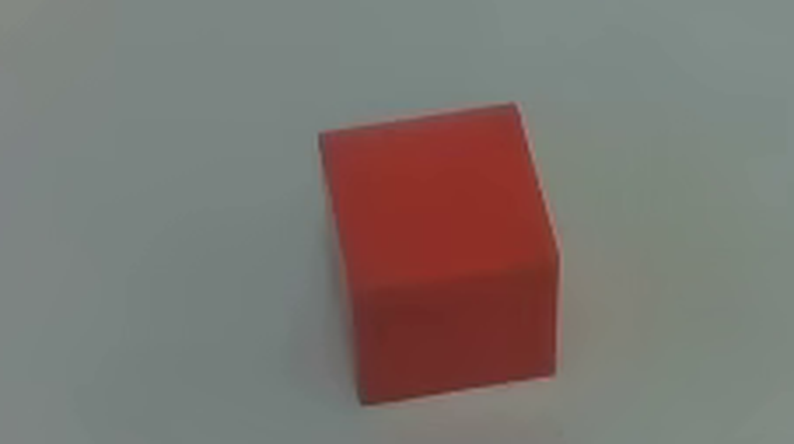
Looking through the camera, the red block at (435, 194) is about 40.8 centimeters away.
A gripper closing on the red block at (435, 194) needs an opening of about 4.0 centimeters.
